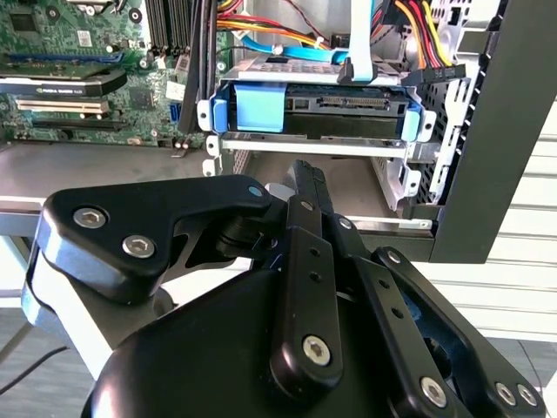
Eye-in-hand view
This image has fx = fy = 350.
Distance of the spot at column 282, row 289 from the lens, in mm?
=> I'd estimate 82 millimetres.
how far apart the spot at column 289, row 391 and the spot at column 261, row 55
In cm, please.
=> It comes to 25.3 centimetres.
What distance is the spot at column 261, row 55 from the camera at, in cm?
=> The spot at column 261, row 55 sits about 26.5 centimetres away.
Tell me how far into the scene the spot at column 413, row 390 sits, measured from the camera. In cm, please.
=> Maybe 6.4 centimetres.
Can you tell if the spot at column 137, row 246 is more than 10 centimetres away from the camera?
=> No
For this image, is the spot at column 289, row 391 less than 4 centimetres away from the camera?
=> No
